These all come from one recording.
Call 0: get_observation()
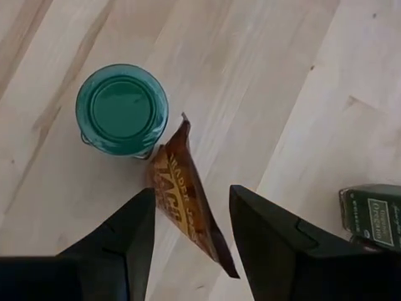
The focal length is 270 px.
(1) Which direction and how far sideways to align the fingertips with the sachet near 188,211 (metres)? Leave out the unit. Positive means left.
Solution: -0.003
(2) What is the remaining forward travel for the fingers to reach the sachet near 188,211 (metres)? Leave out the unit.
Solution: 0.022
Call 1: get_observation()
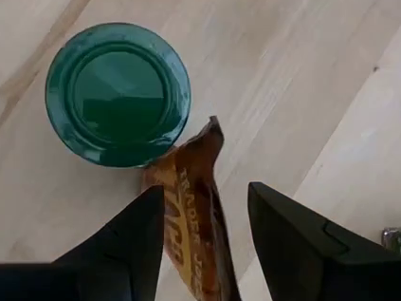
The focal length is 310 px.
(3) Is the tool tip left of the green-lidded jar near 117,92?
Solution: No
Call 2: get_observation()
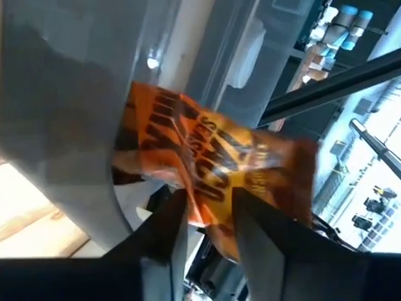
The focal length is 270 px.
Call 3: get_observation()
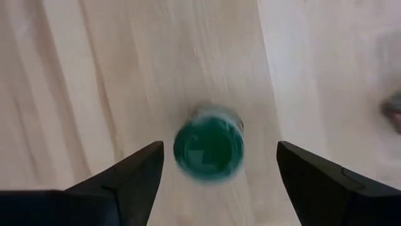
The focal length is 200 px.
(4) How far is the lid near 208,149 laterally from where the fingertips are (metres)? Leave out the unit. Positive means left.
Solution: +0.006
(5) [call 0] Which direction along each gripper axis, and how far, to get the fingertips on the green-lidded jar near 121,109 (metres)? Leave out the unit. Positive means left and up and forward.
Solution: (+0.030, +0.029, +0.032)
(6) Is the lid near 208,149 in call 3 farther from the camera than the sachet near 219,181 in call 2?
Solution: Yes
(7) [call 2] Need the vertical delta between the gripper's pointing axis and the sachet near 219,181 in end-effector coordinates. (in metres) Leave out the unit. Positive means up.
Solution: +0.010
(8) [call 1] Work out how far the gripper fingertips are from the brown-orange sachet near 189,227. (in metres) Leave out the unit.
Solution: 0.013
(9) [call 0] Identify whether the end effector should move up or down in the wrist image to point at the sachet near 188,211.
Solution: down
